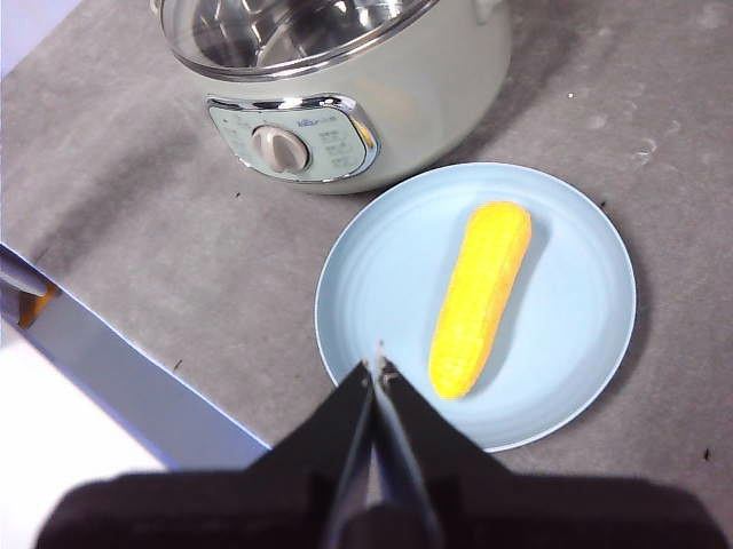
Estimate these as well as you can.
(1) Is point 491,279 or is point 715,74 the farther one from the camera? Tell me briefly.
Solution: Farther: point 715,74
(2) What distance separates point 272,62 from point 425,64 in meters? Answer in a sentence.
Solution: My estimate is 0.187 m.
(3) Is point 272,62 more in the foreground than point 361,223?
Solution: No
(4) Any idea how far point 715,74 is from point 407,73 in meters? Answer in a sentence.
Solution: My estimate is 0.236 m.
(5) How far is point 425,64 from where the picture was taken in meters? Tell me briefly.
Solution: Close to 0.321 m.
(6) Camera distance of point 359,302 in meters? Tell me briefly.
Solution: Maybe 0.365 m.
(7) Find the distance between point 407,73 and the camera. In meters, please. Answer in a sentence.
Solution: The camera is 0.319 m from point 407,73.
(8) How far from point 491,279 is point 359,302 in meters? Tell me briefly.
Solution: Around 0.100 m, point to point.
